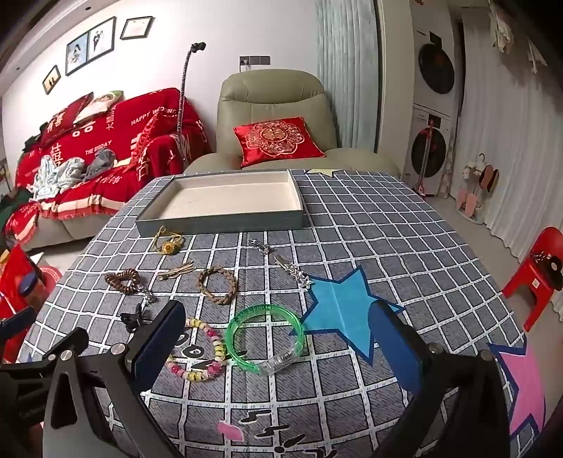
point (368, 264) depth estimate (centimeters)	27.7
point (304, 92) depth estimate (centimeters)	118.8
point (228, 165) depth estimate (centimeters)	90.5
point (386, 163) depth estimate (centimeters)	86.0
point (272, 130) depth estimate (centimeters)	104.4
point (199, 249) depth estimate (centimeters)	30.8
